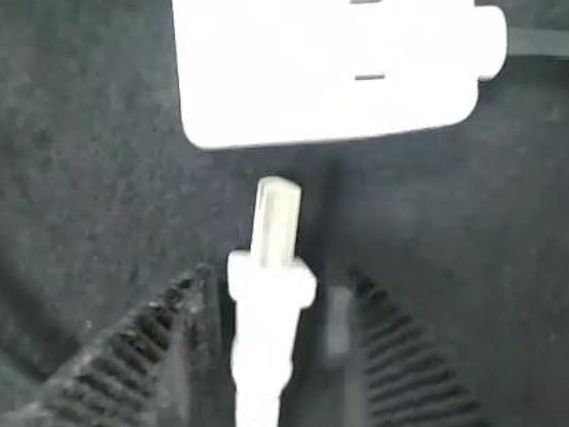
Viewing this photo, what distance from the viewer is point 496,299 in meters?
0.131

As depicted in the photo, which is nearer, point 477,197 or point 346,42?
point 346,42

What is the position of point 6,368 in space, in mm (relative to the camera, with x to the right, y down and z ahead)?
(-55, 31, 124)

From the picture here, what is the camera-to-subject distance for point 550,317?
133 millimetres

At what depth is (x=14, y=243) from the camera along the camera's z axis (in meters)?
0.121

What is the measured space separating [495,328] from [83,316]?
84mm

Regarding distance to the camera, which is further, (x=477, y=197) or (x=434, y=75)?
(x=477, y=197)

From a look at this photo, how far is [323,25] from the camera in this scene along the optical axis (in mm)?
103

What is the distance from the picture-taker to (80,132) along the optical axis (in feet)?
0.390

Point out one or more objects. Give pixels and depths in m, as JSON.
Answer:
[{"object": "white rectangular plastic outlet socket", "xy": [309, 47], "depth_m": 0.103}, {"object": "small white two-prong plug", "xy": [265, 331], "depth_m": 0.112}]

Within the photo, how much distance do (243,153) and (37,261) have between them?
45mm

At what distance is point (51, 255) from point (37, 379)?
0.025 metres

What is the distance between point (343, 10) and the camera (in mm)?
103

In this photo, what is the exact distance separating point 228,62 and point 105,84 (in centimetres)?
2.8

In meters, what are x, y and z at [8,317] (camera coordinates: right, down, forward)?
(-0.054, 0.021, 0.123)

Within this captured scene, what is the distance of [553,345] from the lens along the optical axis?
5.26 inches

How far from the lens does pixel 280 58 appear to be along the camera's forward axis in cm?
10.4
